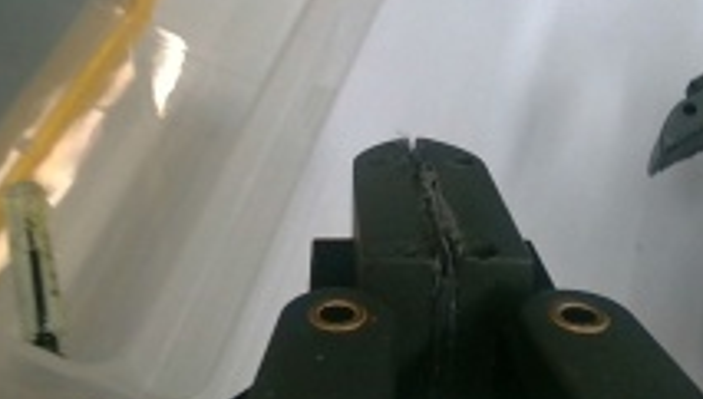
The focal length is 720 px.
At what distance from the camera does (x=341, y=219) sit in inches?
9.13

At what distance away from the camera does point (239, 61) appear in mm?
250

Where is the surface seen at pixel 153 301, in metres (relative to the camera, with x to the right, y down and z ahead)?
(-0.058, 0.030, 0.212)

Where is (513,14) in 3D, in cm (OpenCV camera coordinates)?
(6.4, -7.3, 27.8)

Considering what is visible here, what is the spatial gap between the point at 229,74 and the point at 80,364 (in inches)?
4.17

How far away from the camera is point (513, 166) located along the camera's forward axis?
0.25 m

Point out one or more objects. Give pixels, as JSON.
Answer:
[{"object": "small dark screw", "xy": [34, 285]}]

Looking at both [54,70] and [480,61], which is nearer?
[54,70]

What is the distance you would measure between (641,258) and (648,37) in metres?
0.10

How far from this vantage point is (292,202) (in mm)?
231

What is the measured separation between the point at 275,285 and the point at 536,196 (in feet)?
0.31

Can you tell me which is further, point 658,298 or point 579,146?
point 579,146

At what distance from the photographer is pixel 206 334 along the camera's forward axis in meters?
0.21

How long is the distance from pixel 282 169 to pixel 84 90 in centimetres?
6.6

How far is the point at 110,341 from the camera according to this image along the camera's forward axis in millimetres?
205

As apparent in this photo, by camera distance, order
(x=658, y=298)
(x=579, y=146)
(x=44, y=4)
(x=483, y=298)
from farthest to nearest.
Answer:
(x=579, y=146), (x=658, y=298), (x=44, y=4), (x=483, y=298)

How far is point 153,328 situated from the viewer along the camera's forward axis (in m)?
0.21

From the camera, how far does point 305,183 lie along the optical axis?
0.24m
